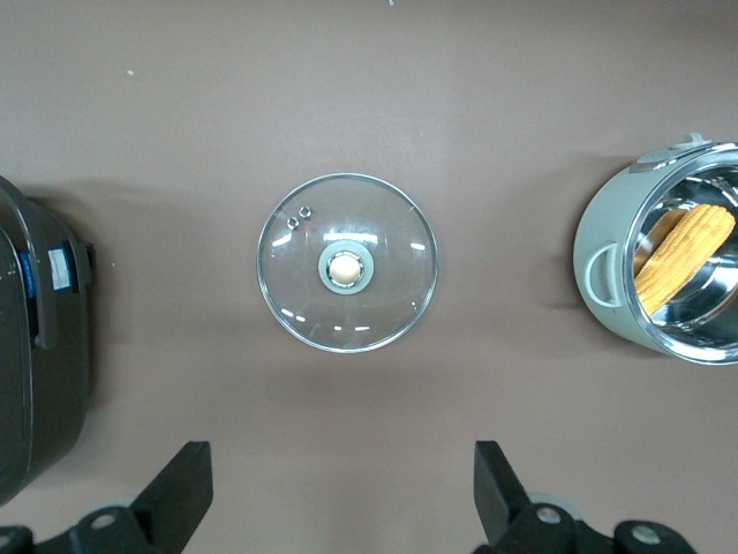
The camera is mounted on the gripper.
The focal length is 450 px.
The camera sees the corn at x=680, y=257 at a depth of 536 mm.
The lid at x=347, y=264 sits 560 mm from the camera.
distance from the corn at x=680, y=257 to the cooker at x=39, y=346 is roughly 739 mm
